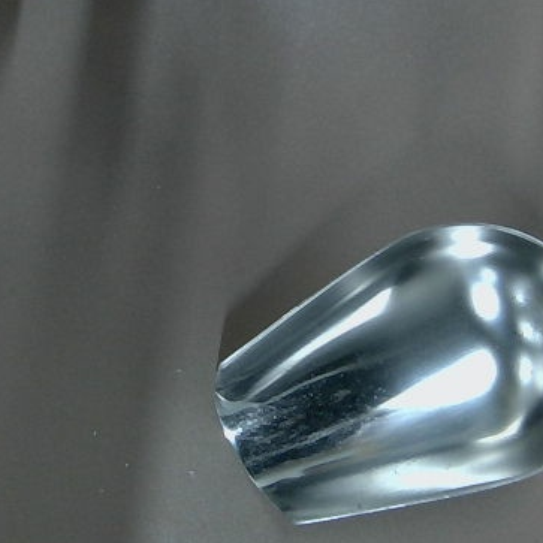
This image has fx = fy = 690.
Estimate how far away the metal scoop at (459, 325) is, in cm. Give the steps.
Actual size ≈ 9.7 cm
Endpoints: (440, 228), (492, 486)
Size in pixels = sqrt((492 - 440)^2 + (486 - 228)^2) = 263 px
Distance from the camera = focal length * actual size / size in pixels = 690 * 9.7 / 263 = 25.4 cm
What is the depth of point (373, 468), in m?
0.268
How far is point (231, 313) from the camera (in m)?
0.289
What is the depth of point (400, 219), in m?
0.288
